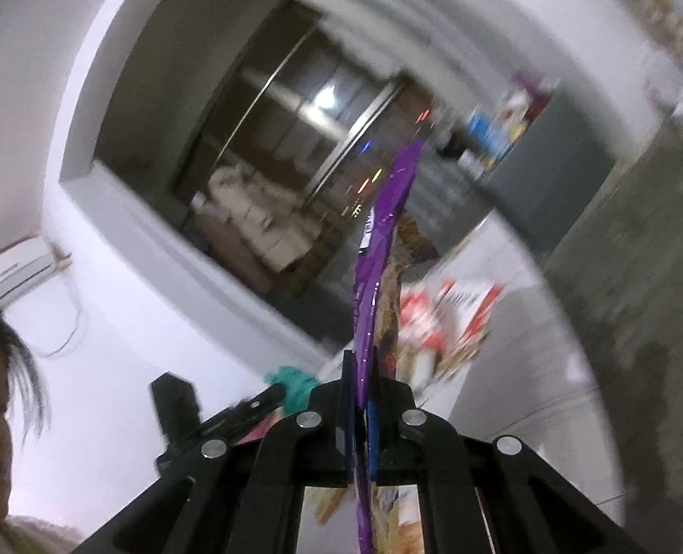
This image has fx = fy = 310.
what is distance of the spot at pixel (x=320, y=161) to the camera
=> 256 cm
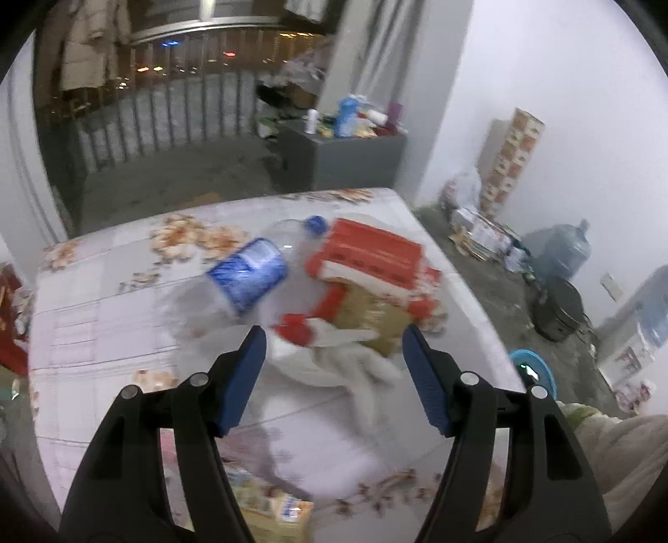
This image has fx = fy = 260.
what is distance of the spot at pixel (x=395, y=450) to the camera
=> 20 cm
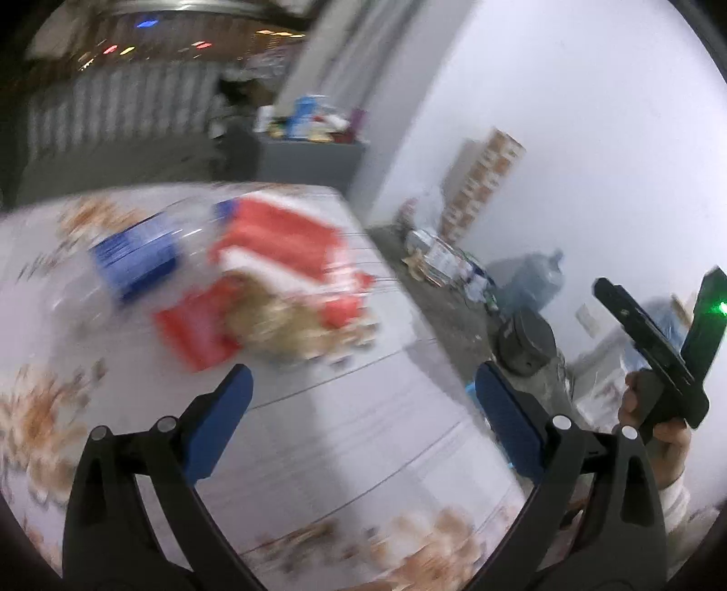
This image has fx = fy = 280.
what is distance of the spot at pixel (x=407, y=190) to the camera
=> 145 cm
